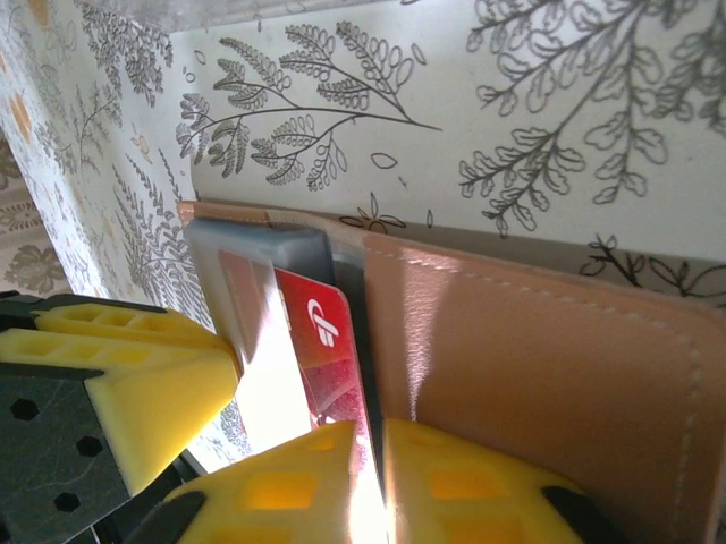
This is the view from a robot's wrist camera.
To center the gripper on the card holder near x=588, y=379, go left or right?
That's right.
by how far is the card holder above or below the gripper axis in the wrist cam image
Estimate: 3.2cm up.
